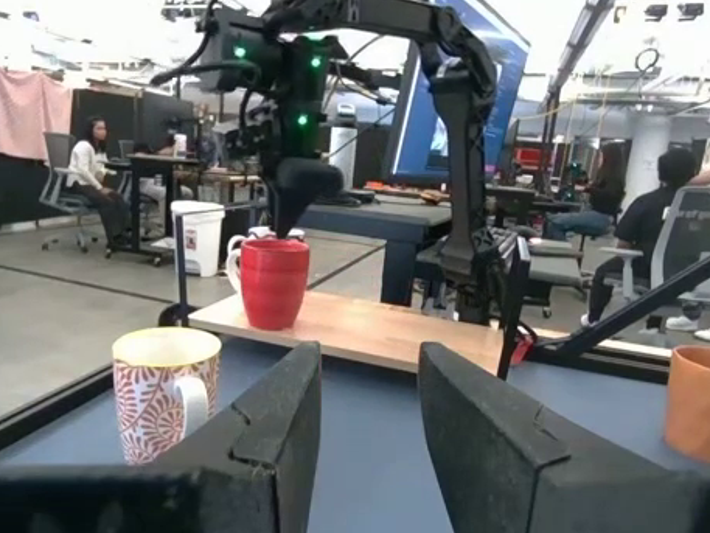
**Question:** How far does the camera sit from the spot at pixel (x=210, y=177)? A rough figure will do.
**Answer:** roughly 4.4 m

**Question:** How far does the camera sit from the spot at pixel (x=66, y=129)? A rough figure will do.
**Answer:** roughly 4.4 m

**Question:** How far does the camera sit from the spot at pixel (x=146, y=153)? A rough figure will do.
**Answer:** roughly 4.3 m

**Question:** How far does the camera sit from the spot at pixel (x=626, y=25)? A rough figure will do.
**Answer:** roughly 4.4 m

